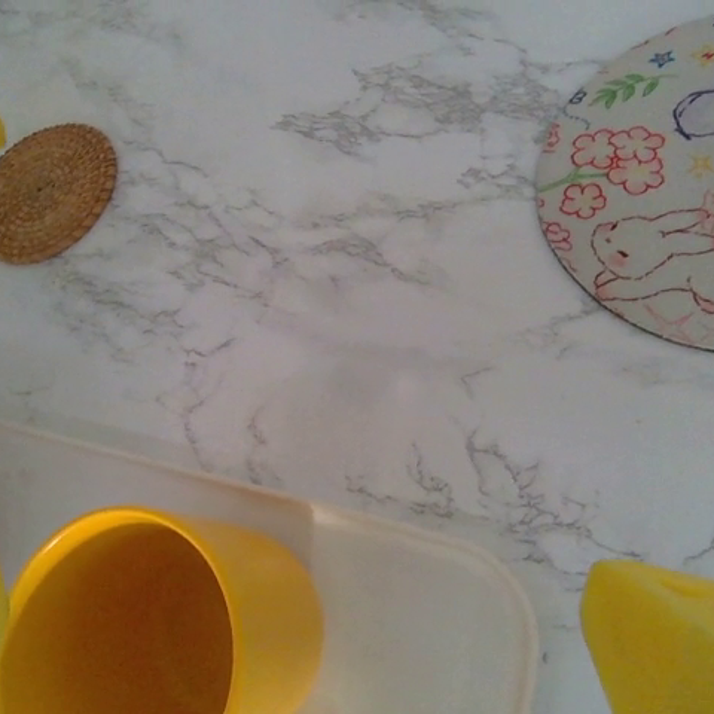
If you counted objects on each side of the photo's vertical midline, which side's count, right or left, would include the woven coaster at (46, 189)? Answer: left
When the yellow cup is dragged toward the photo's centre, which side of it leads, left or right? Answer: right
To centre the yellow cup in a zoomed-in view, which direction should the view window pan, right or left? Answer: left
